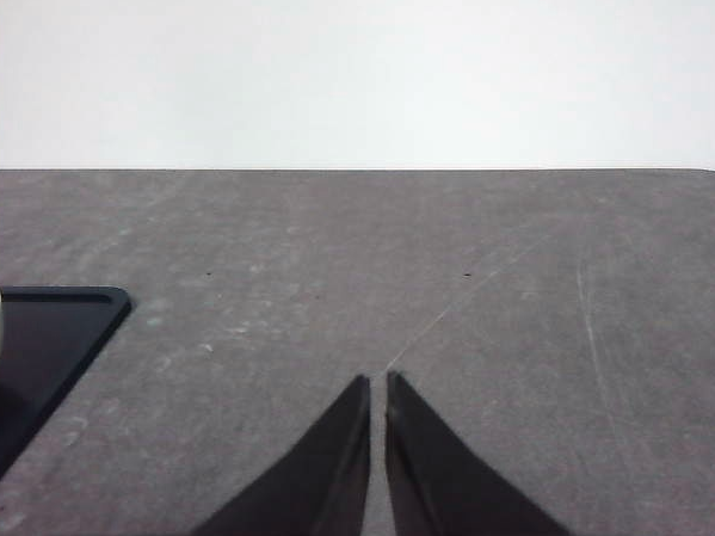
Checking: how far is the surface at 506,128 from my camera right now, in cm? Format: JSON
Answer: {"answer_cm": 69.8}
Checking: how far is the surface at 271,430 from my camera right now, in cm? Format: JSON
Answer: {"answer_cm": 31.2}
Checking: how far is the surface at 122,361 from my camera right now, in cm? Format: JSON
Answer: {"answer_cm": 37.3}
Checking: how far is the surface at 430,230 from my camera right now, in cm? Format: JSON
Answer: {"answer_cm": 55.2}
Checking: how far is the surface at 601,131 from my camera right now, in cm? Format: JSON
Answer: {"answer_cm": 69.5}
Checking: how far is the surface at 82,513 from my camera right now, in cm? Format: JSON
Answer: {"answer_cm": 26.8}
